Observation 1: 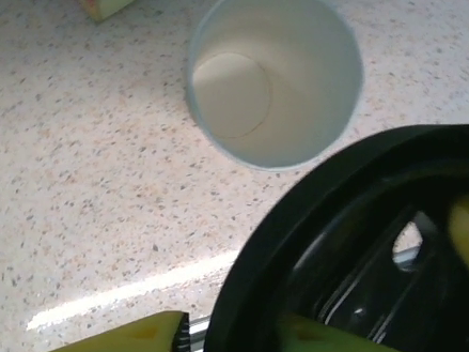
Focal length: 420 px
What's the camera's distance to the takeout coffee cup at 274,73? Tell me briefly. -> Its depth is about 11.7 in.
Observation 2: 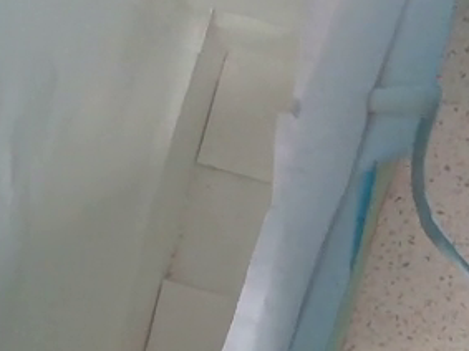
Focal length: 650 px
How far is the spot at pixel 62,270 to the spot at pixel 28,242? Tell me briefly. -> About 1.2 in, straight-line.
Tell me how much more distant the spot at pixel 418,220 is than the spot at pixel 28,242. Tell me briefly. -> Around 3.5 in, I think.
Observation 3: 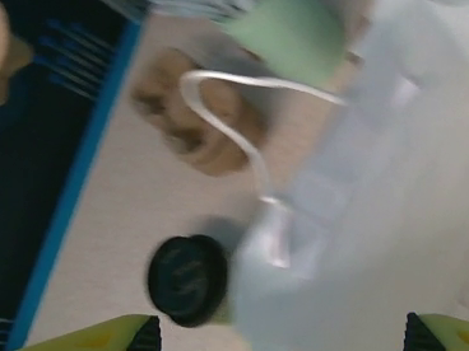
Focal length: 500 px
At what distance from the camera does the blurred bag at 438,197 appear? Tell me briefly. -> Depth: 14.1 in.
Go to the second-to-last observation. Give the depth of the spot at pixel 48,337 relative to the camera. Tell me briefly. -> Somewhere near 11.2 in.
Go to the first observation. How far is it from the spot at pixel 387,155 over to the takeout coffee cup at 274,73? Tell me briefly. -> Approximately 9.3 in.
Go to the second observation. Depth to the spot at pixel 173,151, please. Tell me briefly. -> 14.7 in from the camera.
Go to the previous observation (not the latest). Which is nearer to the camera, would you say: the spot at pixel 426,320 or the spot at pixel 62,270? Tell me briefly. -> The spot at pixel 62,270 is in front.
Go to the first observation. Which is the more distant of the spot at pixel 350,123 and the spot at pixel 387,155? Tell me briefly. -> The spot at pixel 350,123, by depth.
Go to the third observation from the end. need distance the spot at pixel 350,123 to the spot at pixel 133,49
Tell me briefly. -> Around 6.3 in, point to point.
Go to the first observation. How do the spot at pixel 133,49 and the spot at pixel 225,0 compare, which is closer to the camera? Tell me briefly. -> The closer one is the spot at pixel 225,0.
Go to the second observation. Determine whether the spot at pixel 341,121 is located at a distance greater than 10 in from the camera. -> No.
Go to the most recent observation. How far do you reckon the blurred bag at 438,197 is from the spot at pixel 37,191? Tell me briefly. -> Straight line: 30.0 in.
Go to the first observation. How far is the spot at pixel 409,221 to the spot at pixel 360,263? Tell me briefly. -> Just about 0.6 in.
